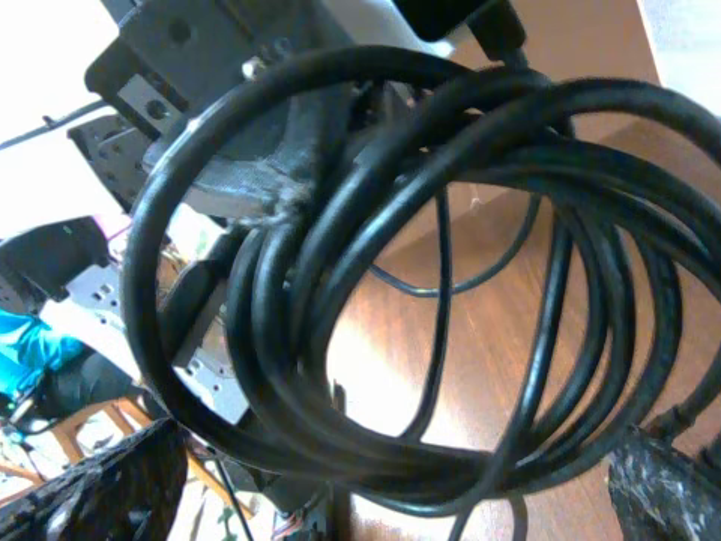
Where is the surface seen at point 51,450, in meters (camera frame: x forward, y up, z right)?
(1.723, -0.604, -1.032)

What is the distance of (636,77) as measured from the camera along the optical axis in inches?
35.05

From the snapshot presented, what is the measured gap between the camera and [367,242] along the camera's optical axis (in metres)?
0.098

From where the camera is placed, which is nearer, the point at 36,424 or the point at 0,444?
the point at 0,444

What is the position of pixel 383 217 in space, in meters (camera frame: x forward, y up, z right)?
(0.096, 0.010, 0.005)

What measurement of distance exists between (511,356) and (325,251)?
54.8cm

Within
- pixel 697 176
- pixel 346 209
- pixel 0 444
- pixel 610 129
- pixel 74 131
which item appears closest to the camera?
pixel 346 209

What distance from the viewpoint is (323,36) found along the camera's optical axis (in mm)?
135

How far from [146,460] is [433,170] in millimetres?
72

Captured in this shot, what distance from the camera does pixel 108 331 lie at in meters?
0.444

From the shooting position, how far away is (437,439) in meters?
0.557

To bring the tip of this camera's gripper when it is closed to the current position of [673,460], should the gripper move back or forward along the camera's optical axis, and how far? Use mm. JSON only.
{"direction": "back", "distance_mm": 22}

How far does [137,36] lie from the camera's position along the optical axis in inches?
5.67

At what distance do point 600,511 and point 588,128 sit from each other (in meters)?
0.773

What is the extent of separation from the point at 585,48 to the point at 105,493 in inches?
39.88

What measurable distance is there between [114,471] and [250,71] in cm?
10.8

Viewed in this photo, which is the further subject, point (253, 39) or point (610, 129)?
point (610, 129)

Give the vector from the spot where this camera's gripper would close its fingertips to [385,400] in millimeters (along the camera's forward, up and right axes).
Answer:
(575, -144, 27)

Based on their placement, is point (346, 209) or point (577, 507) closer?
point (346, 209)

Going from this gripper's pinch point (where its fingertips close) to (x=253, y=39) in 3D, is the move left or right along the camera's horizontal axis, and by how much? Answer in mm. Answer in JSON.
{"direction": "left", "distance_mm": 38}

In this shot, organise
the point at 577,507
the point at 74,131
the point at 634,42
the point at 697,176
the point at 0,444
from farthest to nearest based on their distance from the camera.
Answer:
the point at 0,444 → the point at 634,42 → the point at 697,176 → the point at 577,507 → the point at 74,131

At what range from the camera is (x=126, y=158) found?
26.5 centimetres

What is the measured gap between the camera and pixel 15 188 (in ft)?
1.128

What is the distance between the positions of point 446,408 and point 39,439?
5.492 feet

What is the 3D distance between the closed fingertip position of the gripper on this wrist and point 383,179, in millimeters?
53

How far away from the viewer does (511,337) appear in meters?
0.627

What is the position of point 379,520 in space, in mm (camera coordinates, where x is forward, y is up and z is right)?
(515, -265, 21)
